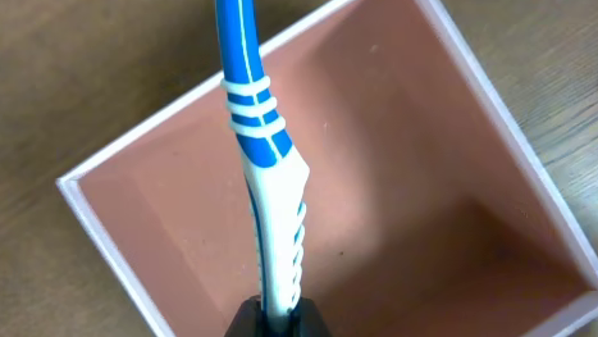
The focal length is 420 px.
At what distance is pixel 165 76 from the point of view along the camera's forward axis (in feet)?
0.919

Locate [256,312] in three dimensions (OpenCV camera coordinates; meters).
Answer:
(-0.009, 0.030, 0.085)

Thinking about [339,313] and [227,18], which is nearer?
[227,18]

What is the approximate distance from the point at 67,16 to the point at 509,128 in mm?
282

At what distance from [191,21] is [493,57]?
8.22 inches

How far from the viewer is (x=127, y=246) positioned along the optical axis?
0.685 feet

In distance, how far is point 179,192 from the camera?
28.3 cm

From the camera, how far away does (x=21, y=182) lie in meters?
0.277

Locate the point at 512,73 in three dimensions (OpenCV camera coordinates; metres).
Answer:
(0.147, -0.065, 0.292)

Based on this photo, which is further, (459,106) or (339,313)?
(339,313)

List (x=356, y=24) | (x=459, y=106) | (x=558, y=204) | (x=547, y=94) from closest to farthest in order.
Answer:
(x=558, y=204) < (x=459, y=106) < (x=356, y=24) < (x=547, y=94)

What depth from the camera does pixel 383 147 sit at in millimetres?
288

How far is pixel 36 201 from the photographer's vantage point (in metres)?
0.278

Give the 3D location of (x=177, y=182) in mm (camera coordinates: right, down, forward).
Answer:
(-84, 10, 283)

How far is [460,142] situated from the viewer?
25.6 centimetres

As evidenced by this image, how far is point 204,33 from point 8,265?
0.210 m

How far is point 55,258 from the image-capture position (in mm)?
279

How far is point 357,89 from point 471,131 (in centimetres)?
8.4

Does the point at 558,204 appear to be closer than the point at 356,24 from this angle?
Yes

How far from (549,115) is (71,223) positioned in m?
0.340

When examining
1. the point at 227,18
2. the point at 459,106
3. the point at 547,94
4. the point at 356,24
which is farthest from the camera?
the point at 547,94

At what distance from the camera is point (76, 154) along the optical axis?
0.279 metres

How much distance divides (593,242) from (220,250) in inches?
10.28
